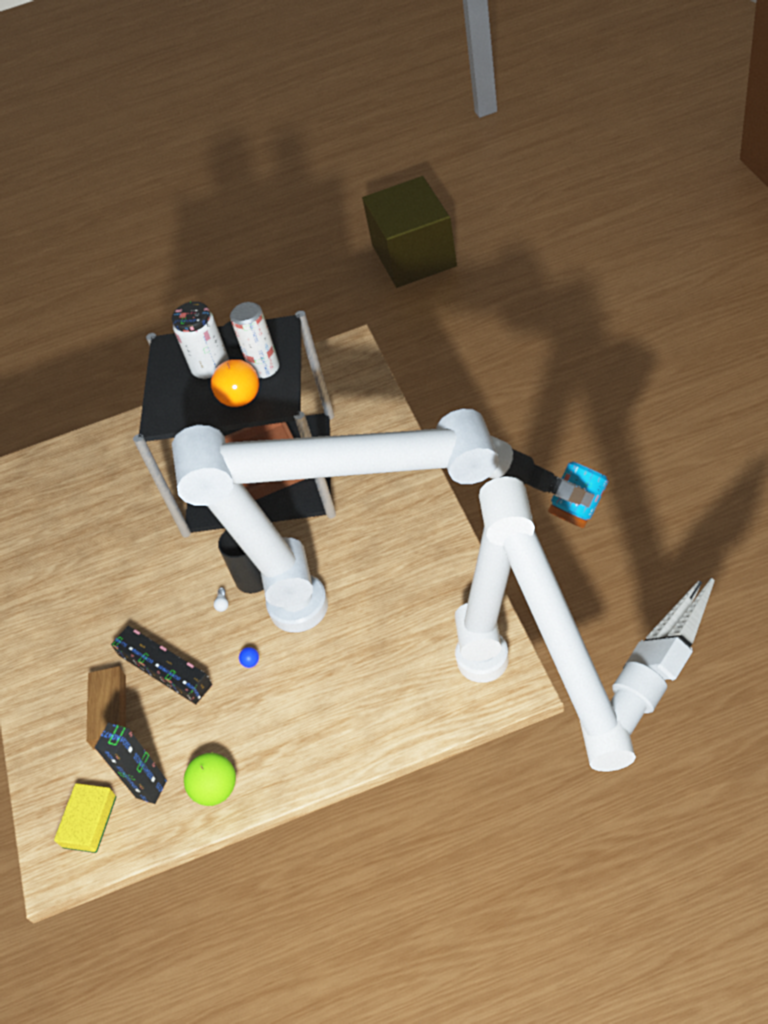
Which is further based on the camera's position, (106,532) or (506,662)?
(106,532)

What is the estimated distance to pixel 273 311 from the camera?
365.6 cm

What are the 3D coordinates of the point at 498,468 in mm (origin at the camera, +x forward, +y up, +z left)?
(1765, 69, -180)

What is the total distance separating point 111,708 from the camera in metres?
1.866

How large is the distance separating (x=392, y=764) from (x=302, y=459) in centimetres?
50.4

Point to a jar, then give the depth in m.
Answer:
(590, 486), 1.857 m

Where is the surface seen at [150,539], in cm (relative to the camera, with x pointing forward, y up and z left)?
(211.9, -5.2, 44.2)

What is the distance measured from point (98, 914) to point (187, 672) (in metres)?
0.949

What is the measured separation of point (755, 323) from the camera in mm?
3283

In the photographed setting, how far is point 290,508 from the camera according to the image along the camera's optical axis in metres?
2.094

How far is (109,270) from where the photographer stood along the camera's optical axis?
154.59 inches

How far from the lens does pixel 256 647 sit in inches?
76.13

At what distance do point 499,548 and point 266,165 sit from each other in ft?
9.778

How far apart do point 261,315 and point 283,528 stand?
427mm

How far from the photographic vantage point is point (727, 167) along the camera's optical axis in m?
3.732

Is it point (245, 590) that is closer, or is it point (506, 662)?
point (506, 662)

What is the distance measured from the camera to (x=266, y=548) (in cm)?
177.9

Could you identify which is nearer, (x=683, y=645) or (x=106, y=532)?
(x=683, y=645)
